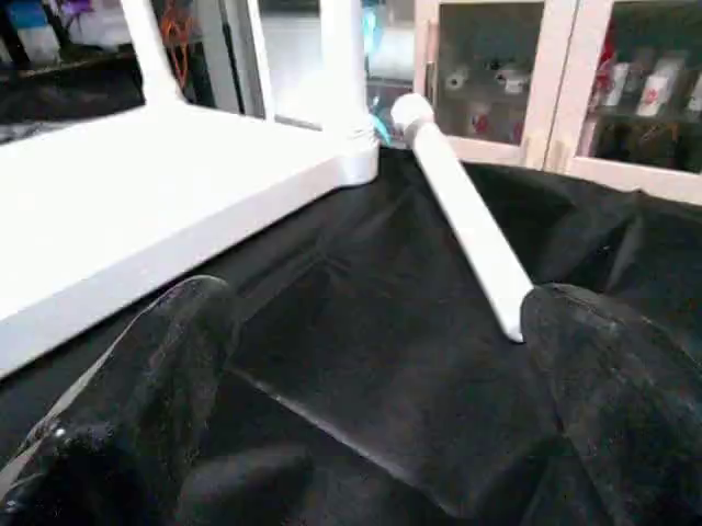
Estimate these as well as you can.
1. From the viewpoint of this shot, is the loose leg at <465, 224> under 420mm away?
yep
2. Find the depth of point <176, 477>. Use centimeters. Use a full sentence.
The distance between the lens and point <176, 477> is 7.2cm.
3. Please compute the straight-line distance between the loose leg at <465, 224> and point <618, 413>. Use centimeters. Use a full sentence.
Going straight from the loose leg at <465, 224> to point <618, 413> covers 26.1cm.
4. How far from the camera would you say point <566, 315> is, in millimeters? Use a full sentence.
The distance from the camera to point <566, 315> is 82mm.
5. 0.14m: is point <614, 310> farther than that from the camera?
nope
